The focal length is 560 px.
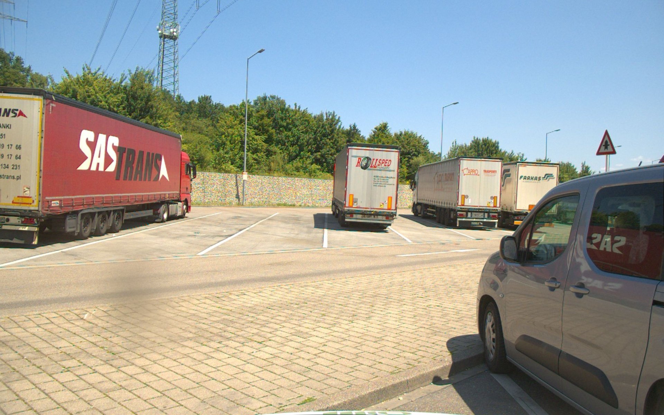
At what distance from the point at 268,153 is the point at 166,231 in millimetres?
34536

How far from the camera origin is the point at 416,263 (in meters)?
13.9

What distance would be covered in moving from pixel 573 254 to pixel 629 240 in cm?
55

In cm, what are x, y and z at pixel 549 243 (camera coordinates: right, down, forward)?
(173, 31, 456)

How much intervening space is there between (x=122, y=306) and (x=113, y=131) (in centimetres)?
1384

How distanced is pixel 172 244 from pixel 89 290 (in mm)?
8664

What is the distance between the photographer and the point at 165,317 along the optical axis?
254 inches

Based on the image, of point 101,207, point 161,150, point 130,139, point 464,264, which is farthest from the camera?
point 161,150

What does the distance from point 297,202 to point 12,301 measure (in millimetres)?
45164

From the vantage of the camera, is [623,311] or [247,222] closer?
[623,311]

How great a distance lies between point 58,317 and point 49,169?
10.1 meters

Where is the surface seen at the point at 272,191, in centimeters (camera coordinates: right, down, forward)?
(-593, -109, 5100)

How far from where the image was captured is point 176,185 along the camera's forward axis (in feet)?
89.8

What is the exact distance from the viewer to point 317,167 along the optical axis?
57.7 m

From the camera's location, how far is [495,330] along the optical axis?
17.1ft

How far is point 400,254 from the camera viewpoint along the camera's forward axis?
16551 millimetres

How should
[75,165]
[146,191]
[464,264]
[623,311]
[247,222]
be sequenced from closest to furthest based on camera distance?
[623,311]
[464,264]
[75,165]
[146,191]
[247,222]

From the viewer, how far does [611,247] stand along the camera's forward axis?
149 inches

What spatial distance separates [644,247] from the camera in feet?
10.6

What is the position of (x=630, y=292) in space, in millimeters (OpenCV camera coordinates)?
(1631, 466, 3106)

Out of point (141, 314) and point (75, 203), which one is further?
point (75, 203)

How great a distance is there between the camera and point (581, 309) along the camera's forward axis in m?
3.62

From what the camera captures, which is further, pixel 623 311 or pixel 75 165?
pixel 75 165
